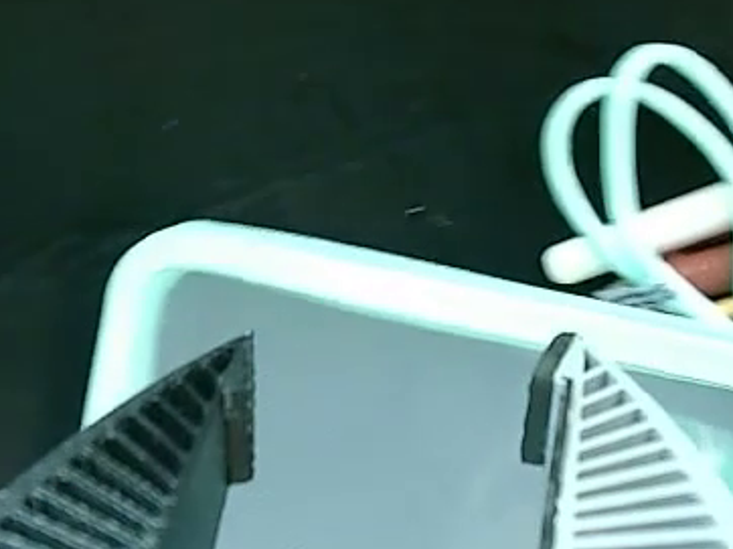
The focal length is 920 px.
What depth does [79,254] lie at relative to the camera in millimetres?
251

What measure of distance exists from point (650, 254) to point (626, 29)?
0.058m

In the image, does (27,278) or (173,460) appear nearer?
(173,460)

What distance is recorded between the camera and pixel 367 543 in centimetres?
26.1

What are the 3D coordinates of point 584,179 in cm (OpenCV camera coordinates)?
(5.7, -2.5, 24.6)

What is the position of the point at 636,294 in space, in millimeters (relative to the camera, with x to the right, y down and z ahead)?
(69, 5, 241)

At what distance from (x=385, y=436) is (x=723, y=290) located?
0.316 ft

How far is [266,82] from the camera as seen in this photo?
243 millimetres

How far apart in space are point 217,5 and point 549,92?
0.298 ft

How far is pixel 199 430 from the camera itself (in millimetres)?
118

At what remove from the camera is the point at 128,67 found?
24.3 cm

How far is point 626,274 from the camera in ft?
0.791

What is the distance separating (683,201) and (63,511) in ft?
0.620

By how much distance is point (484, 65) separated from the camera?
0.241 meters

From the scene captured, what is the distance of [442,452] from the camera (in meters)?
0.255

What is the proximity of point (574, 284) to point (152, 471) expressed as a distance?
0.540 ft

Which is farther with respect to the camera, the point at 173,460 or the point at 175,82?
the point at 175,82

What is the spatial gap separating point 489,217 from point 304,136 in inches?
2.12

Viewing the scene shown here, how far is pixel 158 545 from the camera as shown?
9.8 centimetres

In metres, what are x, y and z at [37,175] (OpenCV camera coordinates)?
(-0.090, -0.027, 0.247)
